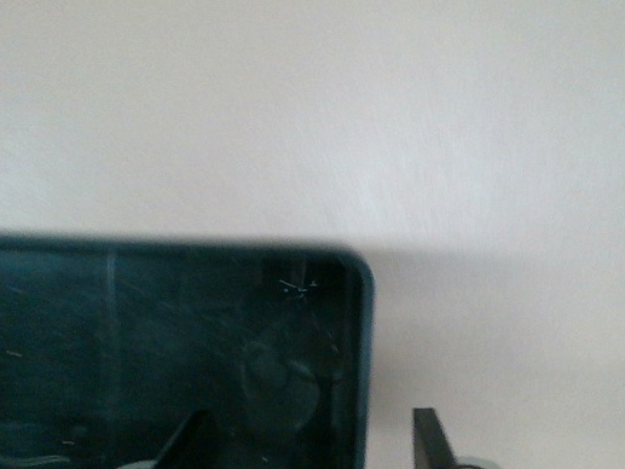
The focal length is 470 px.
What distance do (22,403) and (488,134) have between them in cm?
30.0

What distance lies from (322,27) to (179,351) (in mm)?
194

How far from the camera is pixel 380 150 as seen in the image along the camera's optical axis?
0.858 feet

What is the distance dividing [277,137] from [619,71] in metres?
0.19

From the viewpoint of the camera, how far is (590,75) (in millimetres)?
249

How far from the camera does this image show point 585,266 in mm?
251

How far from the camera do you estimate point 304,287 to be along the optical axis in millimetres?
249

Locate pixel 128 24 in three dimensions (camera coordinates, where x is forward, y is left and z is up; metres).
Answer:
(0.274, 0.103, 0.118)

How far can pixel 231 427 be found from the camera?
0.26 meters

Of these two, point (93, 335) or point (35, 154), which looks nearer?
point (93, 335)

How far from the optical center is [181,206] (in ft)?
0.90

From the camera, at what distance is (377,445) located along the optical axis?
26.3 cm

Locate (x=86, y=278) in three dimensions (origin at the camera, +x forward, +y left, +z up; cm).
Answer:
(26.0, 12.2, -2.4)

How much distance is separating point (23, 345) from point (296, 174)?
17.9 cm

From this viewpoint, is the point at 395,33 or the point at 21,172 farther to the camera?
the point at 21,172

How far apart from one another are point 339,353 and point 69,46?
0.23m

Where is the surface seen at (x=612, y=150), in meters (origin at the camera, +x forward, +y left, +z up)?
(0.248, -0.166, 0.047)

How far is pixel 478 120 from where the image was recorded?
0.26 m

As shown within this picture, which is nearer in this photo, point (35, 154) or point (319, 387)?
point (319, 387)

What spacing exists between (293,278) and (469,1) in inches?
7.04

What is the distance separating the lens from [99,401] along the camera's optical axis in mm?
262
